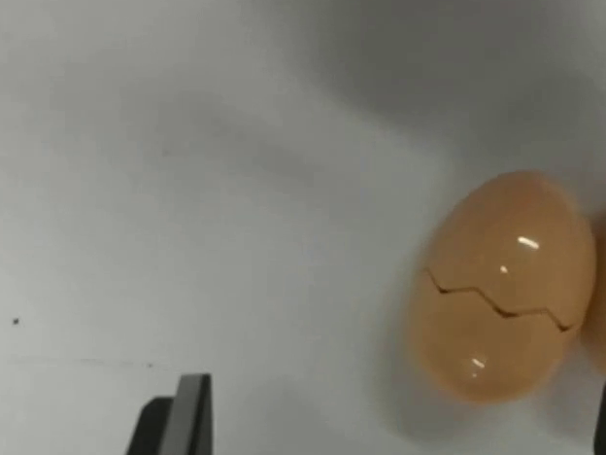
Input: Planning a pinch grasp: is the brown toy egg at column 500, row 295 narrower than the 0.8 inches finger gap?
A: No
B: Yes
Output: A
